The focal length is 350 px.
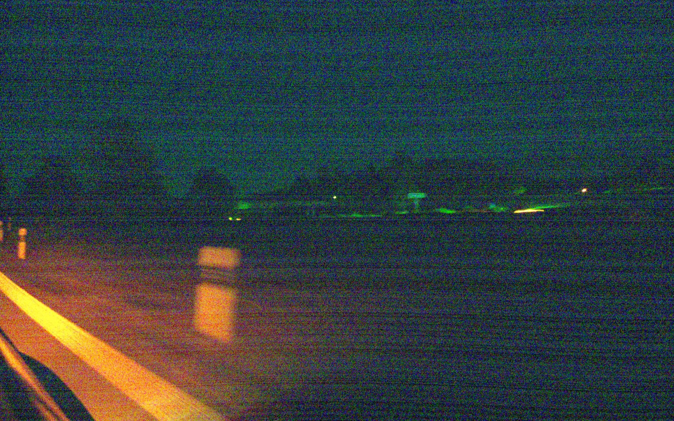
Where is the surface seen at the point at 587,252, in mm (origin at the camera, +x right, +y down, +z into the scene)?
(8834, 1440, 12082)

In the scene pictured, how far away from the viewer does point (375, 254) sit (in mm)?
12859

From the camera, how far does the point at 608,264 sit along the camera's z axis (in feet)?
28.4

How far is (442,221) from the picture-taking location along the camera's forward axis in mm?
38580

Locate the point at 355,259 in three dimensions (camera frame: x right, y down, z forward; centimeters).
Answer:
(77, 161, 1162)

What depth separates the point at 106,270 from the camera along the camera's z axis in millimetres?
9796

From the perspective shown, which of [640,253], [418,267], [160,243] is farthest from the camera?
[160,243]

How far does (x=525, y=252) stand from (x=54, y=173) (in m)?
81.6

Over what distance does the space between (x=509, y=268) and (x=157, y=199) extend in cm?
3697

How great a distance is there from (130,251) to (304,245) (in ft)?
25.8

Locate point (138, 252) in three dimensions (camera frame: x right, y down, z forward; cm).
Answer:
(-842, 180, 1522)

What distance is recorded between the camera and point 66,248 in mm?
16403

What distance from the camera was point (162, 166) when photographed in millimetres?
39987

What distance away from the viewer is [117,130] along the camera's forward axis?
37.6m

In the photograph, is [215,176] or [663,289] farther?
[215,176]

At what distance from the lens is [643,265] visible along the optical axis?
8486 mm

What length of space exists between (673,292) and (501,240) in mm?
11591

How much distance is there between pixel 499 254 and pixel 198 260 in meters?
10.0

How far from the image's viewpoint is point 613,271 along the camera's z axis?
7.76 m

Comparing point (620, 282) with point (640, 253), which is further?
point (640, 253)

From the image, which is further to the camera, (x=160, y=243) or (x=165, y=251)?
(x=160, y=243)

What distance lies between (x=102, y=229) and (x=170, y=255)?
27.8 m

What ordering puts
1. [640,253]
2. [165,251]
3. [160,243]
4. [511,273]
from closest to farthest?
[511,273] < [640,253] < [165,251] < [160,243]
